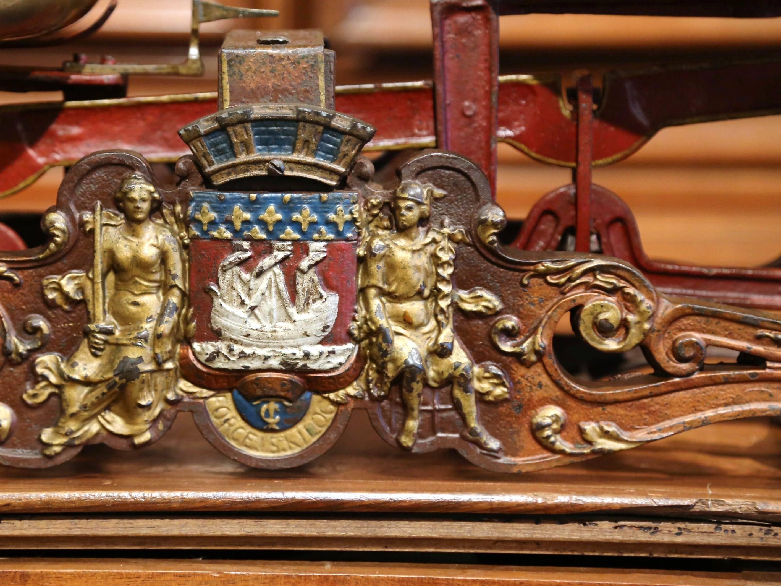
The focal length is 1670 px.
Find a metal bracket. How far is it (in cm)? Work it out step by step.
Pixel: (194, 42)
Edges: (63, 70), (275, 10)
Size in the image = sqrt((275 - 63)**2 + (70 - 10)**2) = 220 px
Actual size ~ 8.5 cm
Distance = focal length * actual size / size in the image = 1670 * 8.5 / 220 = 64.5 cm
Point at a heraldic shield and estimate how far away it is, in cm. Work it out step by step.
Pixel: (273, 306)
Edges: (271, 193), (277, 452)
Size in the image = sqrt((277 - 271)**2 + (452 - 193)**2) = 259 px
Actual size ~ 8.9 cm
Distance = focal length * actual size / size in the image = 1670 * 8.9 / 259 = 57.4 cm
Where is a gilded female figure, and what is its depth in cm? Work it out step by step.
Pixel: (118, 327)
Edges: (88, 439), (152, 185)
Size in the image = sqrt((152 - 88)**2 + (439 - 185)**2) = 262 px
Actual size ~ 9.2 cm
Distance = focal length * actual size / size in the image = 1670 * 9.2 / 262 = 58.6 cm
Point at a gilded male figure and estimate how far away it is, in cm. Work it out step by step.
Pixel: (419, 314)
Edges: (397, 188), (463, 436)
Size in the image = sqrt((463 - 397)**2 + (436 - 188)**2) = 257 px
Actual size ~ 9.0 cm
Distance = focal length * actual size / size in the image = 1670 * 9.0 / 257 = 58.5 cm
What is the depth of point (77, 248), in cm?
58.6
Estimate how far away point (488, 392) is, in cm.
59.1
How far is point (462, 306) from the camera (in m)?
0.587
